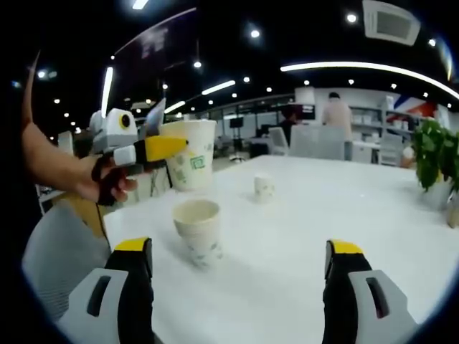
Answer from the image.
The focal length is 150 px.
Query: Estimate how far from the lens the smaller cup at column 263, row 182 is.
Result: ~42 cm
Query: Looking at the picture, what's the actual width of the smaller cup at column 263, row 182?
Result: ~6 cm
